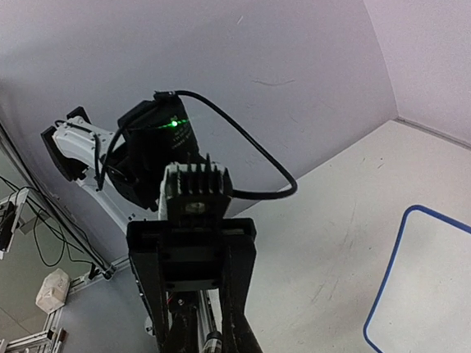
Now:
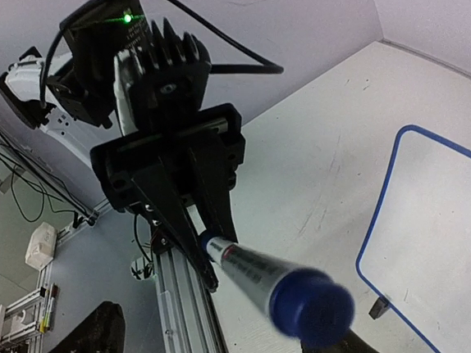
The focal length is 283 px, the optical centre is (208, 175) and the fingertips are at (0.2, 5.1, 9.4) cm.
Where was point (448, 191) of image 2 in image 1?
[448, 263]
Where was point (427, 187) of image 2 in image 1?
[429, 260]
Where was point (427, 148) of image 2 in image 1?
[430, 226]
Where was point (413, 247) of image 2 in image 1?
[416, 313]
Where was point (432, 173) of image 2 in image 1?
[433, 247]
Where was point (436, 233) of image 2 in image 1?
[437, 300]
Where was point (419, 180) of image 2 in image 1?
[423, 255]
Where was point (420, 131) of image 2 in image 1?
[425, 211]
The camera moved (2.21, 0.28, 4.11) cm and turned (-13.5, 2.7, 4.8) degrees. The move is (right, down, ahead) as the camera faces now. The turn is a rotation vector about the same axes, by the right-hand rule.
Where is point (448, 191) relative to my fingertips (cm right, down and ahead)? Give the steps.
Same point in image 1: (448, 263)
Lens distortion: too large to triangulate
Depth by eye ≈ 19.6 cm
Right of the camera ≈ 22.3 cm
Down from the camera ≈ 1.5 cm
Offset = (right, down, depth) − fingertips = (22.3, 1.5, 19.6) − (0.2, 5.1, 9.4) = (22.1, -3.6, 10.2) cm
Between the fingers? no
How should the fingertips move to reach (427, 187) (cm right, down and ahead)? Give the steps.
Same point in image 1: (429, 260)
Lens distortion: too large to triangulate
Depth by eye ≈ 21.9 cm
Right of the camera ≈ 21.4 cm
Down from the camera ≈ 1.2 cm
Offset = (right, down, depth) − fingertips = (21.4, 1.2, 21.9) − (0.2, 5.1, 9.4) = (21.2, -3.9, 12.5) cm
Between the fingers? no
